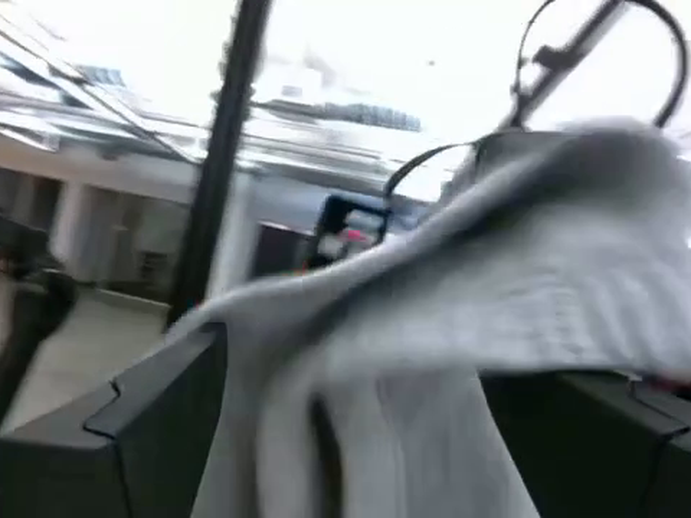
### Quick one: depth of pixel (360, 76)?
A) 382 cm B) 224 cm
A) 382 cm

### Quick one: depth of pixel (193, 354)?
A) 17 cm B) 8 cm
B) 8 cm

### Quick one: depth of pixel (474, 64)?
A) 201 cm B) 989 cm C) 342 cm D) 581 cm
C) 342 cm

### Quick one: depth of pixel (32, 203)?
A) 252 cm B) 123 cm C) 515 cm
C) 515 cm

### Quick one: depth of pixel (128, 497)?
A) 3 cm B) 9 cm C) 4 cm D) 6 cm
D) 6 cm

